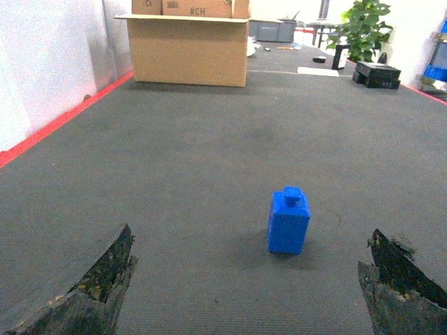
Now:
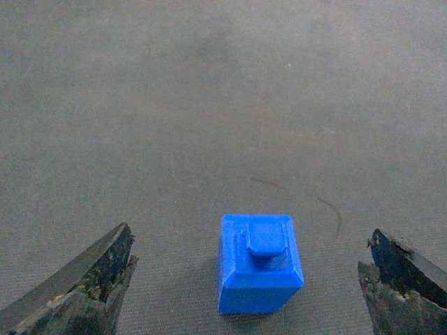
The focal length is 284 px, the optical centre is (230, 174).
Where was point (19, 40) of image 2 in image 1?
[149, 126]
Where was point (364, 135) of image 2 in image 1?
[360, 182]
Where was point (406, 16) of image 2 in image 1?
[401, 119]
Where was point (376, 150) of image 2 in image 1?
[368, 190]
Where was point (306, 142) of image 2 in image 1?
[321, 183]
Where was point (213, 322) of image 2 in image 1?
[265, 252]
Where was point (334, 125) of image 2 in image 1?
[340, 176]
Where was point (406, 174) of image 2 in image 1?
[387, 203]
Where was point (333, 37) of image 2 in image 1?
[345, 130]
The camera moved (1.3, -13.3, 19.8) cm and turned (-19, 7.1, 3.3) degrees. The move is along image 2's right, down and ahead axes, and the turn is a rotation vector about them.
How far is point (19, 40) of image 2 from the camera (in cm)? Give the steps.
Match in image 1: (149, 126)
Lens distortion: small
Corrected for the turn = (149, 126) rotated by (19, -7.1, -3.3) degrees = (90, 21)
Shift in x = 90 - 19 = 71 px
Pixels from centre = 90 - 230 = -140 px
Depth = (focal length · move right - pixels from centre · move ahead) / shift = (284 · 1.3 - (-140) · 19.8) / 71 = (369.2 - (-2772)) / 71 = 3141.2 / 71 = 44.2 cm
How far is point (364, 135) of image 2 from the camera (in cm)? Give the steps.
Match in image 1: (360, 182)
Lens distortion: small
Corrected for the turn = (360, 182) rotated by (19, -7.1, -3.3) degrees = (322, 80)
Shift in y = 80 - 135 = -55 px
Pixels from centre = 80 - 174 = -94 px
Depth = (focal length · move down - pixels from centre · move ahead) / shift = (284 · (-13.3) - (-94) · 19.8) / (-55) = (-3777.2 - (-1861.2)) / (-55) = -1916 / (-55) = 34.8 cm
